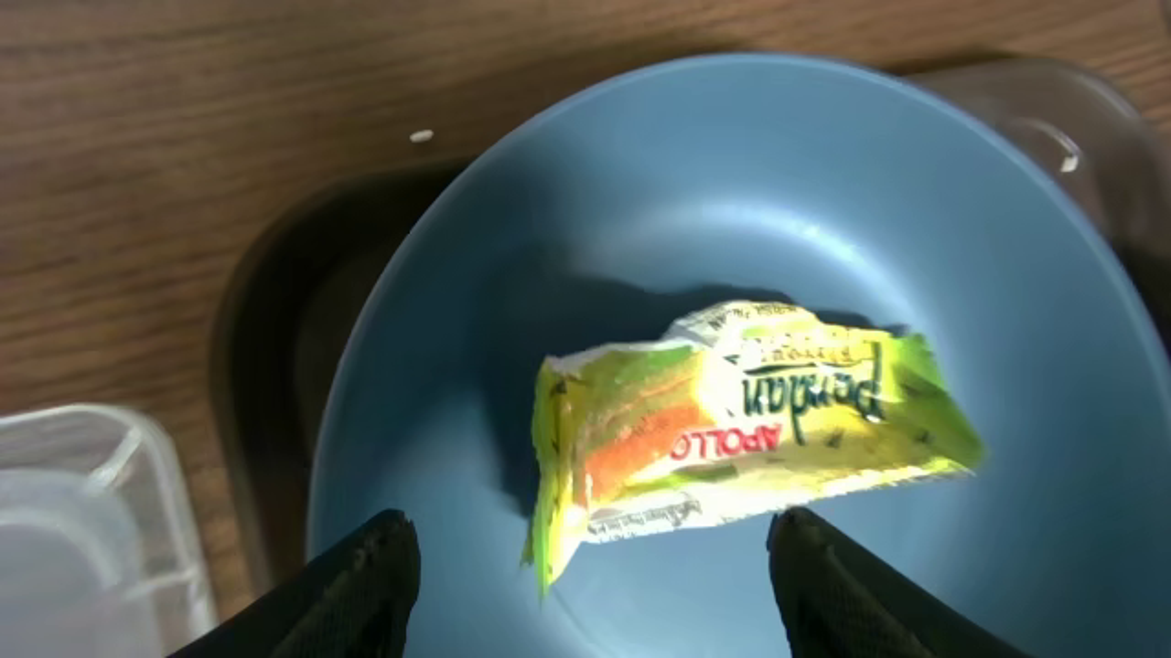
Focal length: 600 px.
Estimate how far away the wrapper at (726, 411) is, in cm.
15.8
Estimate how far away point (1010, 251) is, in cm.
15.7
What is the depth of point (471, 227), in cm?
12.8
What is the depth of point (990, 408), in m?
0.172
